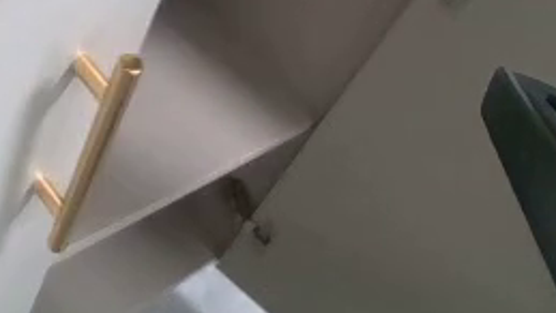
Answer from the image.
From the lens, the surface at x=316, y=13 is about 71 cm away.
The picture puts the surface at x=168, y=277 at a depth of 88 cm.
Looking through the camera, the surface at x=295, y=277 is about 88 cm away.
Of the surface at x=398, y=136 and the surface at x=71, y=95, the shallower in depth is the surface at x=71, y=95.
